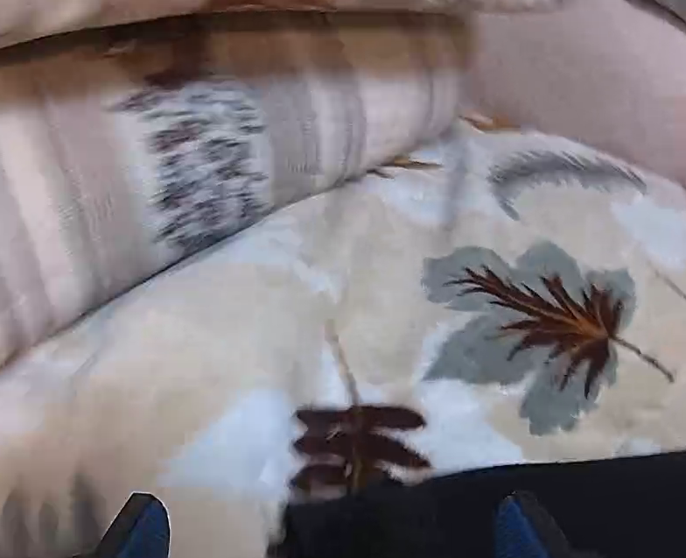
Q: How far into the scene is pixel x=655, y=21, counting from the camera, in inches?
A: That's 18.1 inches.
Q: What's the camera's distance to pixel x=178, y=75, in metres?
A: Maybe 0.210 metres.
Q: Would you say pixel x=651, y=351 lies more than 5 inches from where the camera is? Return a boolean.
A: True
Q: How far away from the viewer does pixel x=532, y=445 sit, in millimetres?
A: Roughly 208 millimetres from the viewpoint.
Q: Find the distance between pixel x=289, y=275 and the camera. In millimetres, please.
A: Pixel x=289, y=275 sits about 224 millimetres away.
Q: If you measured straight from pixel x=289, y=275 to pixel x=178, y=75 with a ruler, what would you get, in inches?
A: Close to 3.9 inches.
